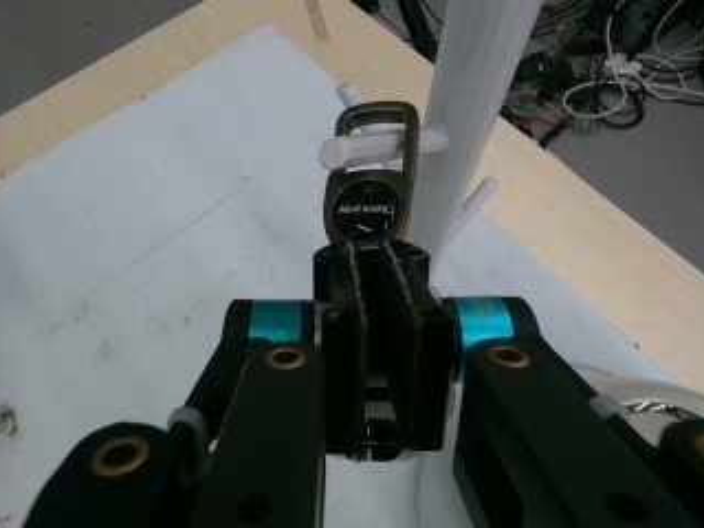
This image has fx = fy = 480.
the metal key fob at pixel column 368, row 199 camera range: 5.8 inches
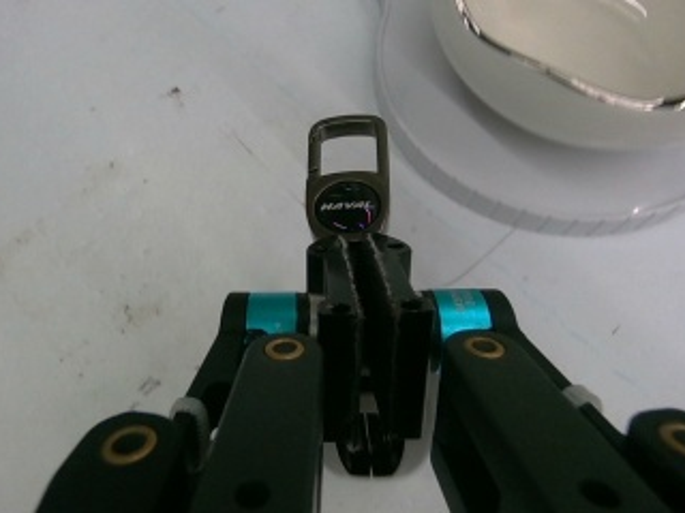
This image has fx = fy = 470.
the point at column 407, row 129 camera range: 8.0 inches
